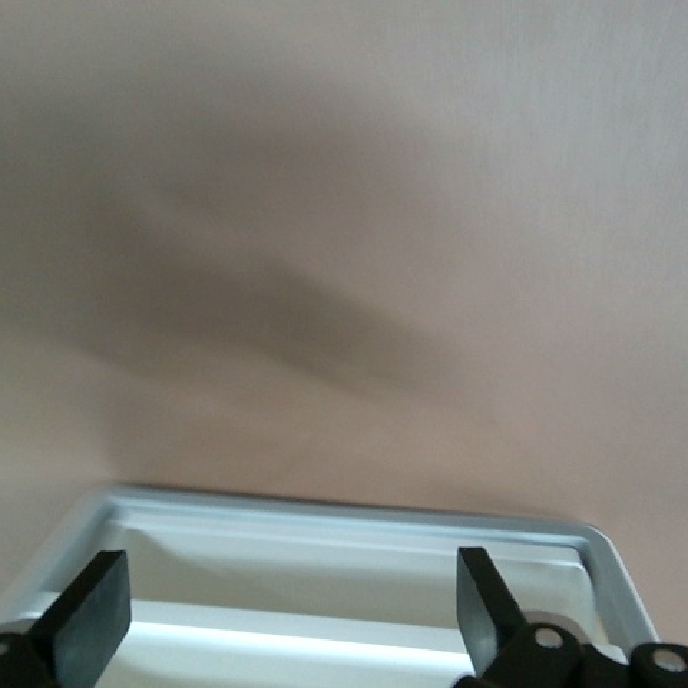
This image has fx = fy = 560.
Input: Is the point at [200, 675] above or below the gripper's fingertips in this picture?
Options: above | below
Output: below
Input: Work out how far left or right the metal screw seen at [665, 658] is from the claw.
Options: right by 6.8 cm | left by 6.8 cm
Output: right by 6.8 cm
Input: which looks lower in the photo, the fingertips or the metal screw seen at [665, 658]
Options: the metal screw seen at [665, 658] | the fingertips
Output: the metal screw seen at [665, 658]
